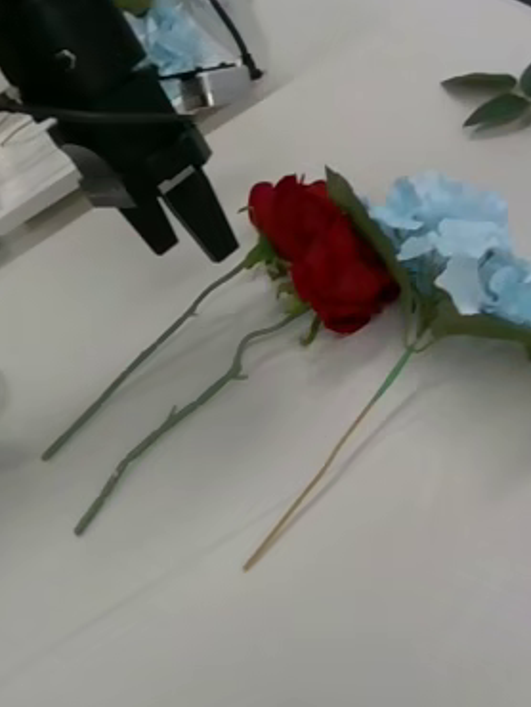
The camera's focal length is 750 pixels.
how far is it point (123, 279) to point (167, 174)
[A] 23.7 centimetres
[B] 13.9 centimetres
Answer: [A] 23.7 centimetres
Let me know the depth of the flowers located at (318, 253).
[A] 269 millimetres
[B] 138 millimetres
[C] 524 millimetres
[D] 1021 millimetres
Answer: [C] 524 millimetres
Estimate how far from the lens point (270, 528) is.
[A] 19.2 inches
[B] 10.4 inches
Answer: [A] 19.2 inches
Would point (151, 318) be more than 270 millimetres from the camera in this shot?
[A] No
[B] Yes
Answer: [B] Yes
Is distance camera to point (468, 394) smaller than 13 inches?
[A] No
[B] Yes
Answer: [A] No
